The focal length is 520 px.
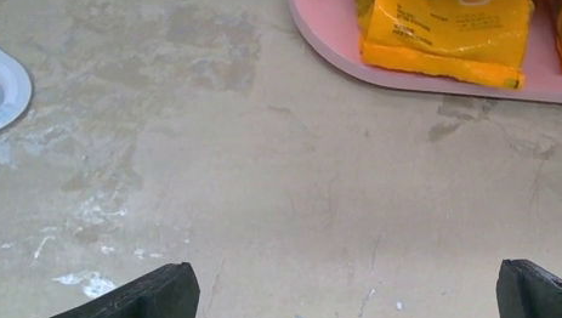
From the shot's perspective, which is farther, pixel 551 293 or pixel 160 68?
pixel 160 68

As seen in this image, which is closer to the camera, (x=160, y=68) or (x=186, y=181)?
(x=186, y=181)

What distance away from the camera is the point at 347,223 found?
37.4 centimetres

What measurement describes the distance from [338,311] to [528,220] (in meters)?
0.17

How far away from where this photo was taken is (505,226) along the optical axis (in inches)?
15.09

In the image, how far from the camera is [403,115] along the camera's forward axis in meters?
0.42

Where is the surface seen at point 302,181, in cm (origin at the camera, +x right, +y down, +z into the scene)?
(1.8, 1.7, 38.6)

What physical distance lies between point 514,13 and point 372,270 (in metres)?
0.22

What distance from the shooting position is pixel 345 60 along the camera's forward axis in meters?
0.41

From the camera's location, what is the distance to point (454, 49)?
1.228 feet

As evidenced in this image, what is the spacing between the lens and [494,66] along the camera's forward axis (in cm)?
38.1

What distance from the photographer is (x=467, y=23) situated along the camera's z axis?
1.240ft

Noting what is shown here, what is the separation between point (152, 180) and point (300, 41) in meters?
0.17

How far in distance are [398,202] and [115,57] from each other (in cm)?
23.7

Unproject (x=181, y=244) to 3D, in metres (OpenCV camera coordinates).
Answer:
(-0.063, 0.057, 0.357)

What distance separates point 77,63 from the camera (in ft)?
1.36

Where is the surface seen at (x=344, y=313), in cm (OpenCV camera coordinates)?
(4.3, 10.4, 34.3)

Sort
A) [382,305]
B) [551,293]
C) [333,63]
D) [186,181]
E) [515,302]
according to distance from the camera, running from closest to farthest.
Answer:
[551,293], [515,302], [382,305], [186,181], [333,63]

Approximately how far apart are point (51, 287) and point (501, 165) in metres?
0.33

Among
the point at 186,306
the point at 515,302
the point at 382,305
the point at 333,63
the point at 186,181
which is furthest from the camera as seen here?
the point at 333,63

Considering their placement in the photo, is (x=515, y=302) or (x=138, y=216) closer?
(x=515, y=302)

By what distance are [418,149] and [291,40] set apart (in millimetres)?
139

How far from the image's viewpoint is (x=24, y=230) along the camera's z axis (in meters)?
0.35
